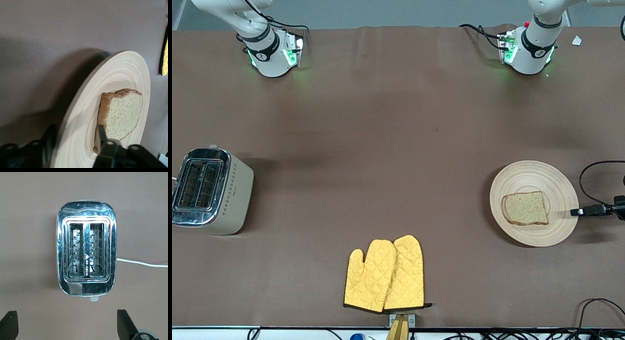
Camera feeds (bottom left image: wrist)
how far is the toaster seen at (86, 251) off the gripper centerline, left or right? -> right by 3.3 cm
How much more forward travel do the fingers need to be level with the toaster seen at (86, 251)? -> approx. 27.2 cm
